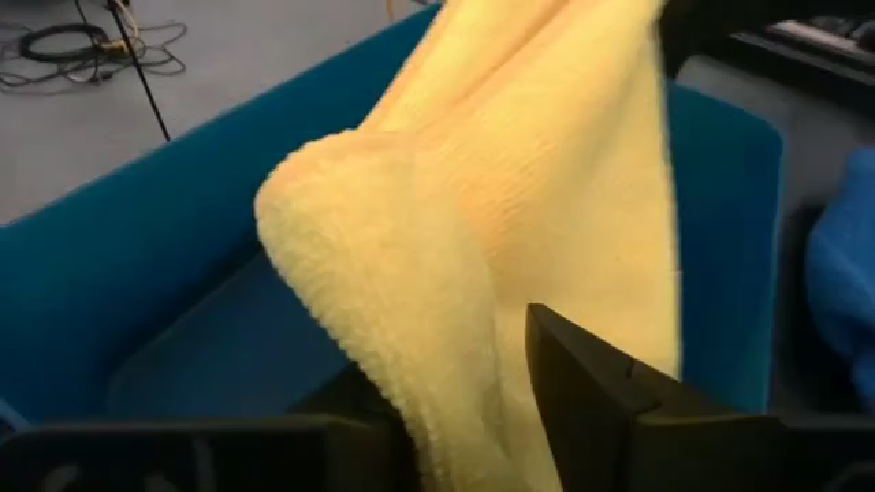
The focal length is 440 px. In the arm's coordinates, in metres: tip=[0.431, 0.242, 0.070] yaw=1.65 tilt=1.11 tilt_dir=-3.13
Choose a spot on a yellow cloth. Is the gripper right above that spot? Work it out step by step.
Yellow cloth: pixel (466, 211)
Where the gripper would land: (481, 327)
Offset right in the image: about -0.008 m
Offset up in the image: about 0.016 m
Image right, in the arm's axes = (cos(yaw), sin(yaw)) = (cos(1.65), sin(1.65)) = (-0.079, 0.997)
Image up, in the arm's axes = (-sin(yaw), cos(yaw)) = (-0.997, -0.079)
Move = offset right * image right + offset up * image up = -0.008 * (-0.079, 0.997) + 0.016 * (-0.997, -0.079) = (-0.015, -0.009) m
New position = tip + move = (0.431, 0.242) + (-0.015, -0.009) = (0.416, 0.233) m
Length of the move = sqrt((-0.015)^2 + (-0.009)^2) = 0.017 m
Lined up (within 0.02 m)? 0.017 < 0.02, so yes
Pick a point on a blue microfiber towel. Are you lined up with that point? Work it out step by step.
Blue microfiber towel: pixel (840, 258)
Where the gripper would land: (481, 327)
Offset right in the image: about 0.198 m
Offset up in the image: about 0.088 m
Image right, in the arm's axes = (cos(yaw), sin(yaw)) = (cos(1.65), sin(1.65)) = (-0.079, 0.997)
Image up, in the arm's axes = (-sin(yaw), cos(yaw)) = (-0.997, -0.079)
Move = offset right * image right + offset up * image up = 0.198 * (-0.079, 0.997) + 0.088 * (-0.997, -0.079) = (-0.103, 0.190) m
New position = tip + move = (0.431, 0.242) + (-0.103, 0.190) = (0.328, 0.432) m
Length of the move = sqrt((-0.103)^2 + 0.190^2) = 0.216 m
Lined up (within 0.02 m)? 0.216 >= 0.02, so no
